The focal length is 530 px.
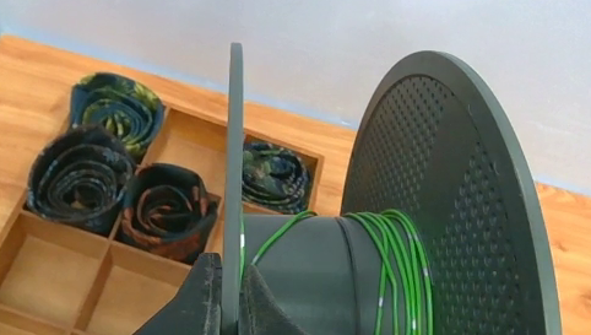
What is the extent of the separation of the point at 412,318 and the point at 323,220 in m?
0.045

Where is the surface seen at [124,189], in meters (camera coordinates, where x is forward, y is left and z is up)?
(0.457, 0.153, -0.019)

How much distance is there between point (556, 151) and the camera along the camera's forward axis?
673 millimetres

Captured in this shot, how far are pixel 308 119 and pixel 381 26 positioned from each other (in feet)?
0.496

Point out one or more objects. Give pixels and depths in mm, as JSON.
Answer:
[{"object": "dark grey spool", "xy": [451, 214], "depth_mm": 160}, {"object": "wooden tray", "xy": [11, 277], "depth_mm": 443}]

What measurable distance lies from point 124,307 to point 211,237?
102 mm

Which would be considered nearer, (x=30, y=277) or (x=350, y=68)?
(x=30, y=277)

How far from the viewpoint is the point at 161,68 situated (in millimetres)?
631

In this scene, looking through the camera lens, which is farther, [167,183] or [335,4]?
[335,4]

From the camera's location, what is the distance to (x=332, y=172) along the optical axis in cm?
62.6

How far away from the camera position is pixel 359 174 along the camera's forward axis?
0.233m

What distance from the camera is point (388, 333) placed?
16.0cm

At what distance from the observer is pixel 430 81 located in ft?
0.591

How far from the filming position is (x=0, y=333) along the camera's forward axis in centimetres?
41.5

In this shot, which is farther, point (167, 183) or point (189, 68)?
point (189, 68)

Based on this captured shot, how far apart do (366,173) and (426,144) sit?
0.156 feet

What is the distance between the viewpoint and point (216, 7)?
0.560 metres

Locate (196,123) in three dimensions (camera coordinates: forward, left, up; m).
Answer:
(0.563, 0.107, 0.047)
